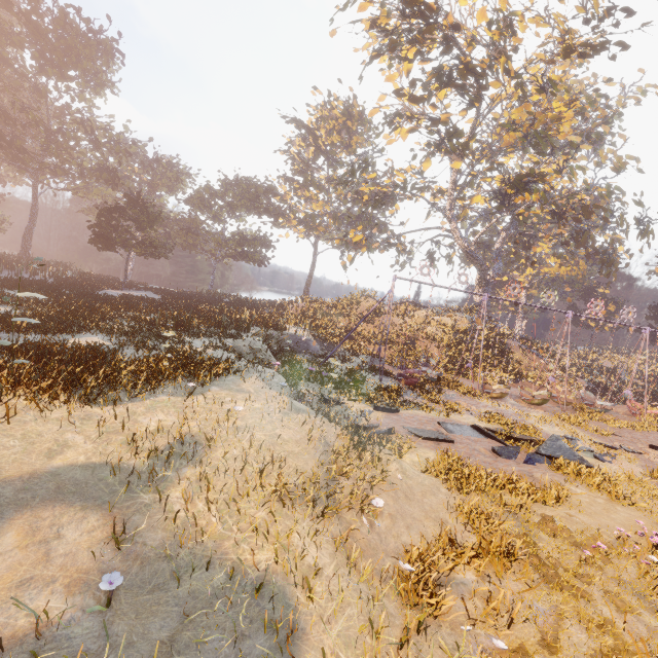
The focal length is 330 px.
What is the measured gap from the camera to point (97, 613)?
3.71m

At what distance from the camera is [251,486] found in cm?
572

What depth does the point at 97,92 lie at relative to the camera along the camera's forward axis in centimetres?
3656

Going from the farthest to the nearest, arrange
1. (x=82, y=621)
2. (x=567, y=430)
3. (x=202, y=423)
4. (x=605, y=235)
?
(x=605, y=235) > (x=567, y=430) > (x=202, y=423) > (x=82, y=621)

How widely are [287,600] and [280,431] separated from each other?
4084mm

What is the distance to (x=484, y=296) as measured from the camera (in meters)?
20.5

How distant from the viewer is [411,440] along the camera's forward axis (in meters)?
11.3

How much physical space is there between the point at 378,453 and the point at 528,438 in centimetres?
800

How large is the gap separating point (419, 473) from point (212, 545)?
216 inches

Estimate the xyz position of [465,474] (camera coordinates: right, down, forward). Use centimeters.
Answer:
(362, 386, 873)

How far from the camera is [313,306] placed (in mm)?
35875

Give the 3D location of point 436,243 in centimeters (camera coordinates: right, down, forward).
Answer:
(1205, -963, 3691)

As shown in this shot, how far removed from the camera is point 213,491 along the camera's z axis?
5824 mm

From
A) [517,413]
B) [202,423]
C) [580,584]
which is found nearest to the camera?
[580,584]

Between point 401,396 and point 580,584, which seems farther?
point 401,396

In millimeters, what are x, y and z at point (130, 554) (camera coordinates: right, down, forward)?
(-2688, 3049, 4445)

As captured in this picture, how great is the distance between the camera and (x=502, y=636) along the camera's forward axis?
458cm

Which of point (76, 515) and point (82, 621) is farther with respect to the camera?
point (76, 515)

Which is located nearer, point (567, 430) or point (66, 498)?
point (66, 498)

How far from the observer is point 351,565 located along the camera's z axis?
488 cm

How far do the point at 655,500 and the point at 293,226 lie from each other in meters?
47.2

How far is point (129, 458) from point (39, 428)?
6.07 ft

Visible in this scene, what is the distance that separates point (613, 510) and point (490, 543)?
17.5 ft
